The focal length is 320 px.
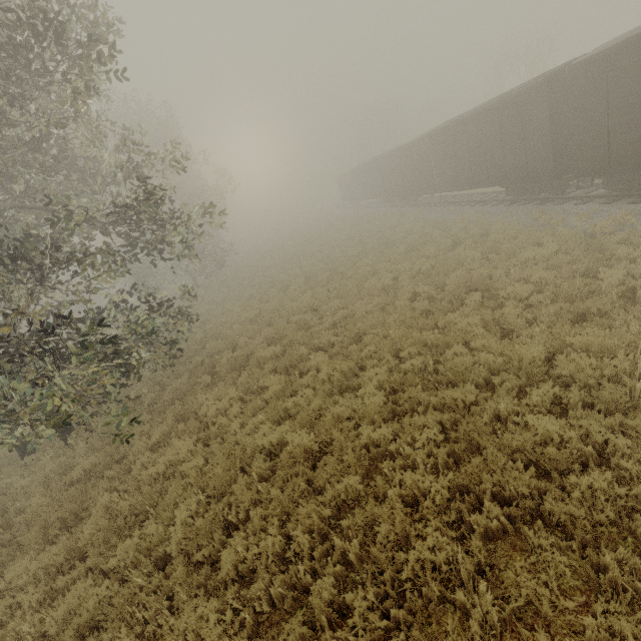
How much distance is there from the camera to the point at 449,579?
4.03 meters

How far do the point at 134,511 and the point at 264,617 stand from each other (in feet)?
12.4

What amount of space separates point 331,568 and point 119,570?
390cm

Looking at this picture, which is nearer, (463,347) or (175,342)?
(463,347)

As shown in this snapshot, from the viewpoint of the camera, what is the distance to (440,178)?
20734 millimetres

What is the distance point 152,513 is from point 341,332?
7208 mm

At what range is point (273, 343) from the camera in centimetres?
1250

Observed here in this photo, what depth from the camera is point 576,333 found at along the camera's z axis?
21.8 ft

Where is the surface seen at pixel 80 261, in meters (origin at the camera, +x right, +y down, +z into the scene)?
(-5.37, -1.31, 7.18)

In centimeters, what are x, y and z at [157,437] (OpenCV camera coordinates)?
(-440, 316, 867)

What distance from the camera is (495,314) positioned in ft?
26.7

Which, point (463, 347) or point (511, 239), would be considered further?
point (511, 239)

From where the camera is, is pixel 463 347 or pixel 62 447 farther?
pixel 62 447

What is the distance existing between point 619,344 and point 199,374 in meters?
11.4

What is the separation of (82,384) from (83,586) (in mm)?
3625

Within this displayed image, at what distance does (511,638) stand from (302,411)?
4.66 m

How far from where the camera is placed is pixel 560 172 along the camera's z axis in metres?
12.9

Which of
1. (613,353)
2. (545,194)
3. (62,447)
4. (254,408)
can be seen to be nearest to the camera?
(613,353)

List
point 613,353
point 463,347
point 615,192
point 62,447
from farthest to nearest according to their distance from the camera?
point 615,192 > point 62,447 > point 463,347 > point 613,353

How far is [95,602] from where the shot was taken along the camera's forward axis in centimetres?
502

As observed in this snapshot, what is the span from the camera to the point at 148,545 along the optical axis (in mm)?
5637

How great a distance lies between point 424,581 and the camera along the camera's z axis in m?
3.99

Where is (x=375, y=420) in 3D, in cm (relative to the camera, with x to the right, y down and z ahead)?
(112, 205, 661)
